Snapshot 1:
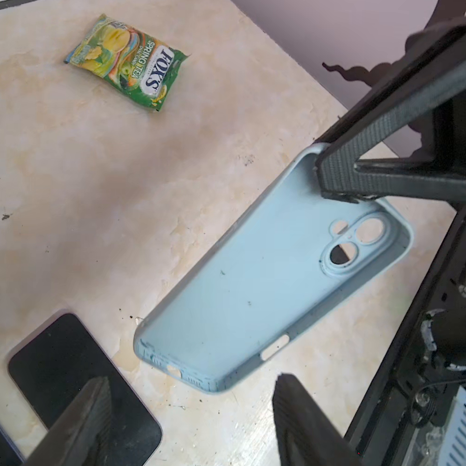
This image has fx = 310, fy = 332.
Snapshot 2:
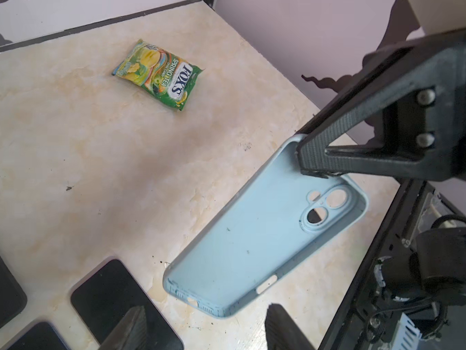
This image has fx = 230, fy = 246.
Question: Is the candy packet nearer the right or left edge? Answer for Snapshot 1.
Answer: left

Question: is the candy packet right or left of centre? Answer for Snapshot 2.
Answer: left

